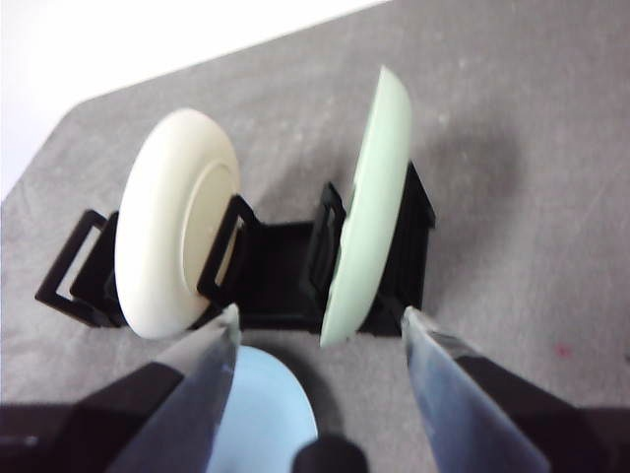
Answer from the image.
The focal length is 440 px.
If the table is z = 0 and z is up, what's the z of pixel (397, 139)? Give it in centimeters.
16.1 centimetres
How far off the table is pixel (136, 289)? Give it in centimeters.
13.8 centimetres
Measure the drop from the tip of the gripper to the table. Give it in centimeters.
21.5 centimetres
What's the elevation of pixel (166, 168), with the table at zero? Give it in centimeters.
17.4 centimetres
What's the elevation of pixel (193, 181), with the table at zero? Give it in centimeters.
14.7 centimetres
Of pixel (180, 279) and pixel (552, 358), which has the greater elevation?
Pixel (180, 279)
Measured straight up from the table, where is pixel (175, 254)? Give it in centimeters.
12.7 centimetres
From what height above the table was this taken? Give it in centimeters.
32.7 centimetres
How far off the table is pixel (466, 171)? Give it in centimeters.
0.0 centimetres
